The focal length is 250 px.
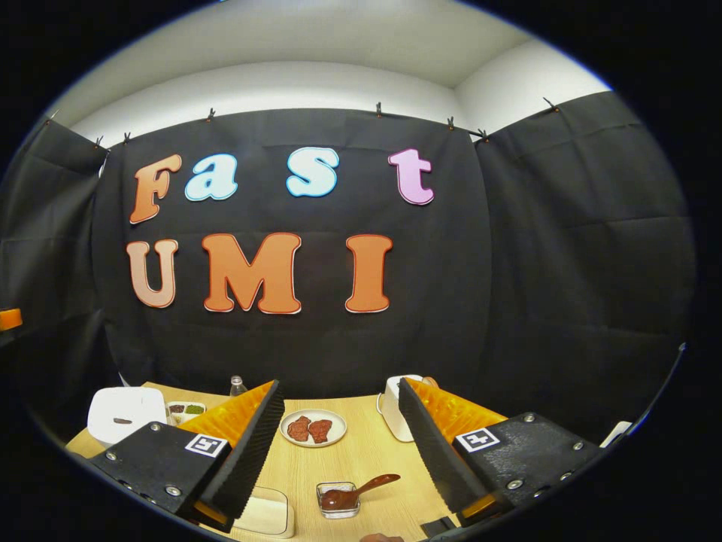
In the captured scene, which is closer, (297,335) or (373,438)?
(373,438)

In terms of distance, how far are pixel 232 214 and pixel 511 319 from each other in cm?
114.0

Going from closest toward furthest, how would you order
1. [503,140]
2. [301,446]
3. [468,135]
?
1. [301,446]
2. [503,140]
3. [468,135]

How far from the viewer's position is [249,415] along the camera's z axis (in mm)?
89

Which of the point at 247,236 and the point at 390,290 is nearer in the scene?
the point at 247,236

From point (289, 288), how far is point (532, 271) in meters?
0.898

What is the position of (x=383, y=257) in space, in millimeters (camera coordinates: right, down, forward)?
(78, -55, 835)

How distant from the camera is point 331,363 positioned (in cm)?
80.0

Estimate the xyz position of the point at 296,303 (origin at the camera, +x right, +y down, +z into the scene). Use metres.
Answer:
(-0.213, 0.124, 0.774)

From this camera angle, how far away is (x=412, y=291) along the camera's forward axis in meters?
0.864

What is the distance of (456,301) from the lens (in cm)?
89.6

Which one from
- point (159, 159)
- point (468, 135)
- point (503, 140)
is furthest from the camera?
point (468, 135)

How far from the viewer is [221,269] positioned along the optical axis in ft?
2.359

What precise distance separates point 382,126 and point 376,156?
7.85 inches

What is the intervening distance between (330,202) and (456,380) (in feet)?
3.222

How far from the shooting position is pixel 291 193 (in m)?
0.766

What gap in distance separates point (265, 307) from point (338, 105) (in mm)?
1086

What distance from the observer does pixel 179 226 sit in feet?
2.242

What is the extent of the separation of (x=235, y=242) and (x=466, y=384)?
116.9 centimetres

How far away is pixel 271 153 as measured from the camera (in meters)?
0.748

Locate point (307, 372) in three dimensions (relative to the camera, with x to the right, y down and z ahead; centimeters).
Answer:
(-18.5, 41.6, 78.5)

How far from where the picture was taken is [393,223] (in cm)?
85.0

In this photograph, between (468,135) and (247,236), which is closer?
(247,236)
